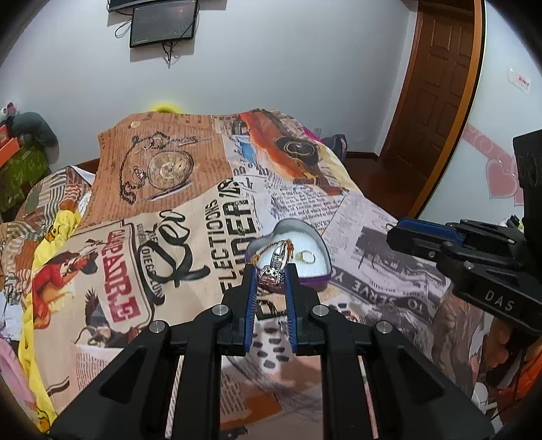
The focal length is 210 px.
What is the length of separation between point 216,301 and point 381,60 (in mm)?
2145

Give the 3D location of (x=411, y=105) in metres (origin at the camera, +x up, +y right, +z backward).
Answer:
(1.075, 1.325, -1.429)

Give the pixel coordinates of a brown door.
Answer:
(437,84)

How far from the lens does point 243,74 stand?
113.5 centimetres

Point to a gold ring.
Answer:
(307,257)

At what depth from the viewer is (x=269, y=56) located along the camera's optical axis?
3.561ft

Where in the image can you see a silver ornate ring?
(271, 268)

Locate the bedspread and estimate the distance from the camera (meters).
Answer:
(169, 237), 0.287 meters

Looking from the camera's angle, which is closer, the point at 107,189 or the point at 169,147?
the point at 107,189

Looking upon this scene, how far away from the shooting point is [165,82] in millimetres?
972

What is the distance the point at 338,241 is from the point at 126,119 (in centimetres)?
72.7

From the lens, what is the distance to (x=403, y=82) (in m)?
1.400

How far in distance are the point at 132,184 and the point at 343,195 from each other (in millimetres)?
489

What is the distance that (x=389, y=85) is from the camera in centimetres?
149.9

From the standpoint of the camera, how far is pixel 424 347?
155mm

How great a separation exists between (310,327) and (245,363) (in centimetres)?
12.7

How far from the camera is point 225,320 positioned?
74 millimetres

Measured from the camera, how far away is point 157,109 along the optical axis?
3.518 feet

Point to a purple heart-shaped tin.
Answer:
(320, 237)

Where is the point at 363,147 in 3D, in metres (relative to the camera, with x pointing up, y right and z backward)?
(0.758, 0.986, -1.995)

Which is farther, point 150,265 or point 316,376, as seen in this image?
point 150,265

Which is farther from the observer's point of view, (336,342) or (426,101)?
(426,101)
